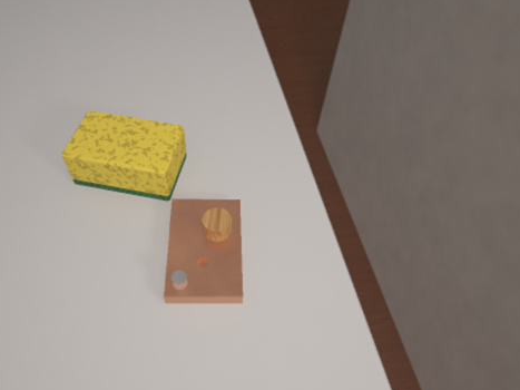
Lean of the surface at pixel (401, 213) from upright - 0 deg
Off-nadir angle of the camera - 40 deg
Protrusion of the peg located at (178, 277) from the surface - 0.4 inches
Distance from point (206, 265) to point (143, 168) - 3.7 inches
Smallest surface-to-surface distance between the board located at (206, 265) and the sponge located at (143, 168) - 0.3 inches
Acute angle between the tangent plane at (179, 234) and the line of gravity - 90 deg
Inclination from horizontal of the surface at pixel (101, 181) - 89 deg
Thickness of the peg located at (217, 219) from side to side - 0.9 inches
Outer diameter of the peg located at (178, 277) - 0.4 inches
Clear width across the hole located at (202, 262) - 0.3 inches
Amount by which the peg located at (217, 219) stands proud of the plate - 0.5 inches
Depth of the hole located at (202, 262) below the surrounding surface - 0.2 inches
